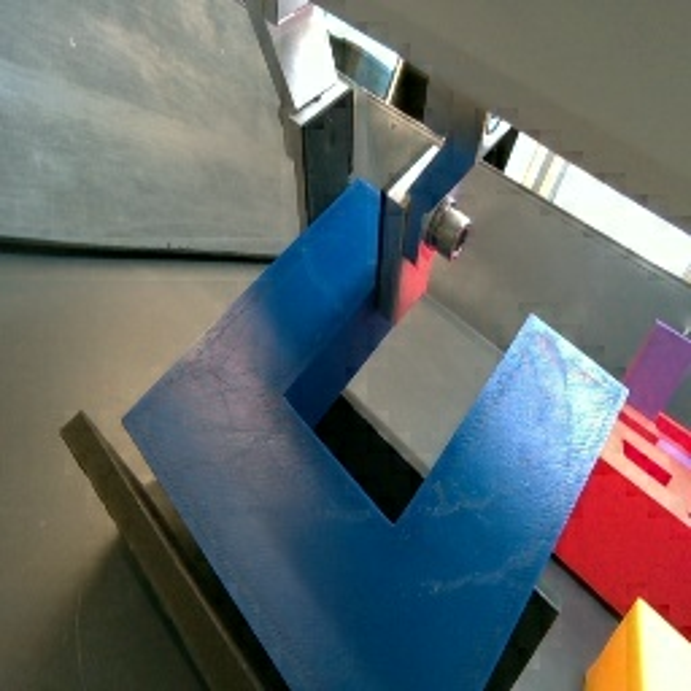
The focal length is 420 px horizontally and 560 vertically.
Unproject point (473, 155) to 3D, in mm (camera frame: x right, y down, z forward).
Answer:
(48, -50, 147)

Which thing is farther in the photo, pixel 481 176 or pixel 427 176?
pixel 481 176

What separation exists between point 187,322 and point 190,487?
0.391 feet

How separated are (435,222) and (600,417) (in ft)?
0.269

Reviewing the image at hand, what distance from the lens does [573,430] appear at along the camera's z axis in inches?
6.04

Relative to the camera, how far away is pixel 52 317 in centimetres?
20.0

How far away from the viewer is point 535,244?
51.6 centimetres

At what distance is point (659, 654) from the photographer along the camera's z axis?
15.0 cm

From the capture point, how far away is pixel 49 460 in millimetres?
145

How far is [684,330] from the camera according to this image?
1.465ft

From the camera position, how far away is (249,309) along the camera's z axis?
182 millimetres

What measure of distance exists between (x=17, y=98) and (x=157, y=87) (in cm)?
10.1

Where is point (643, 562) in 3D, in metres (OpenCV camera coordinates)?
(0.159, 0.085, 0.216)

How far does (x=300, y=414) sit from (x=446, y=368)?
0.805 ft

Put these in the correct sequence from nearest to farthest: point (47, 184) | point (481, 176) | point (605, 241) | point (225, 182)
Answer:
point (47, 184) → point (225, 182) → point (605, 241) → point (481, 176)

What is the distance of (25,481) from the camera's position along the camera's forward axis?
13.6 centimetres

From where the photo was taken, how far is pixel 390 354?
1.173ft

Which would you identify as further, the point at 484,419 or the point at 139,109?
the point at 139,109

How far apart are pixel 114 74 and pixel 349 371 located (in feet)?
0.764

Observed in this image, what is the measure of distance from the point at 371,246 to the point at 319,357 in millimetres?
50

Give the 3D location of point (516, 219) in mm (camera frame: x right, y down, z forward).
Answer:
(225, -118, 527)

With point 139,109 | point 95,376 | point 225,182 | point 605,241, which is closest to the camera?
point 95,376

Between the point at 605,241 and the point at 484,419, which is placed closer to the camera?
the point at 484,419
